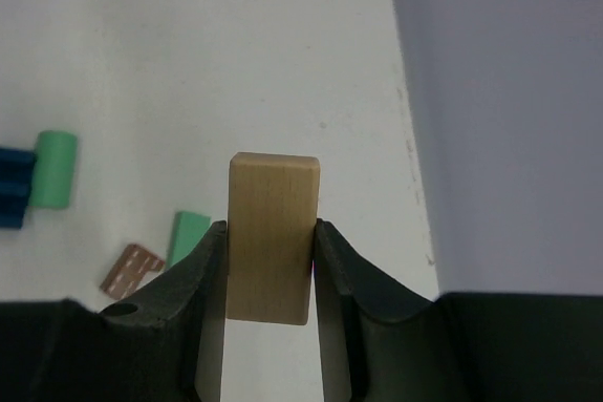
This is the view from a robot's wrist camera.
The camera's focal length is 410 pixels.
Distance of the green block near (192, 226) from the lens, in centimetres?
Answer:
36.8
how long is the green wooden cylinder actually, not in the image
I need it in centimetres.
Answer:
5.7
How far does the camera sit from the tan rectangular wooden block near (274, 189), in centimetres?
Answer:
13.7
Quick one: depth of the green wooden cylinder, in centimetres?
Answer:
30.8
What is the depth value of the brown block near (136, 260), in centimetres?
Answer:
33.1
